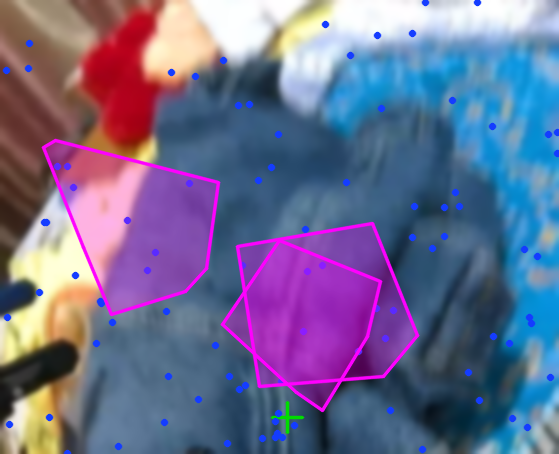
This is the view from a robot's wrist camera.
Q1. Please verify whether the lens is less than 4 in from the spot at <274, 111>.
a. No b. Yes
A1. a.

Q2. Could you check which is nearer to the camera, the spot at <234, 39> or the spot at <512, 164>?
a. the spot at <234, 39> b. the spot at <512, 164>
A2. b.

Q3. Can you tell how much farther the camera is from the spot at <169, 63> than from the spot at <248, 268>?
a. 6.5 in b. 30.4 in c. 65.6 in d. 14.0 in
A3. d.

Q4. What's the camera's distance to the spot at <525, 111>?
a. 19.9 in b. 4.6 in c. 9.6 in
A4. c.

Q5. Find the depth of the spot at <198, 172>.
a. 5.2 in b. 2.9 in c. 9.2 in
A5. c.

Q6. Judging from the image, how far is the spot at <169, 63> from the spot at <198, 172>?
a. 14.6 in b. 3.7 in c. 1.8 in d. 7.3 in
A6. a.

